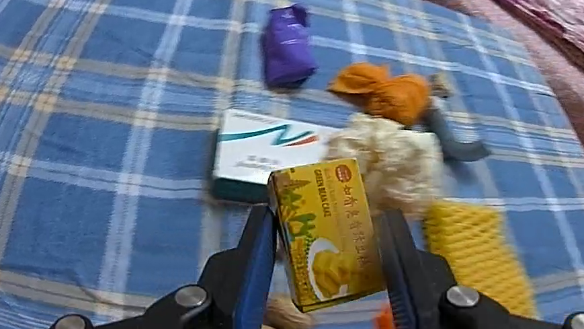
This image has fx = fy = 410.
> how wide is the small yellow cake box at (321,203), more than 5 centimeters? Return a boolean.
False
